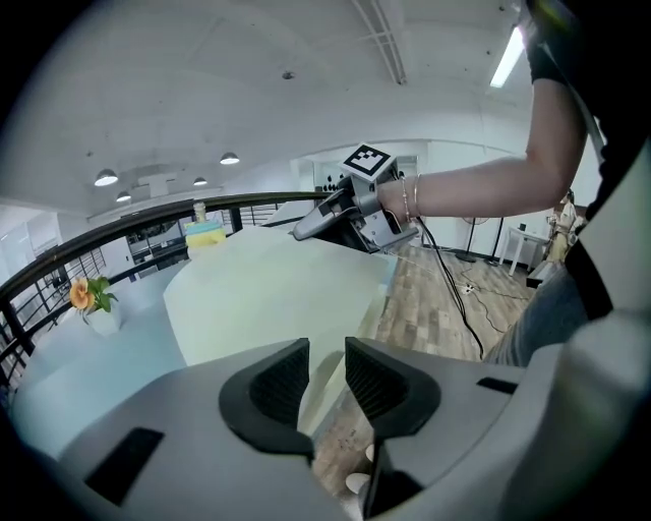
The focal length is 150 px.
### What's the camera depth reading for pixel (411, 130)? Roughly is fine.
That's 2.2 m.

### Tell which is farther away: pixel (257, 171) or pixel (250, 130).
Pixel (257, 171) is the farther one.

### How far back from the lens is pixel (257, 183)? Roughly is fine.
Looks like 4.5 m.

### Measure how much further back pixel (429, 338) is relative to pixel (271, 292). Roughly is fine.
My estimate is 0.8 m.

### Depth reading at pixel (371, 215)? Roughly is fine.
It's roughly 0.2 m from the lens.

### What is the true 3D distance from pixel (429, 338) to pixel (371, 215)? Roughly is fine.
1.2 m or so.

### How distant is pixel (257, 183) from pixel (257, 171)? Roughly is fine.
About 0.4 m.

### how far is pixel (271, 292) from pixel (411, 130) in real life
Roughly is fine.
The distance is about 3.8 m.

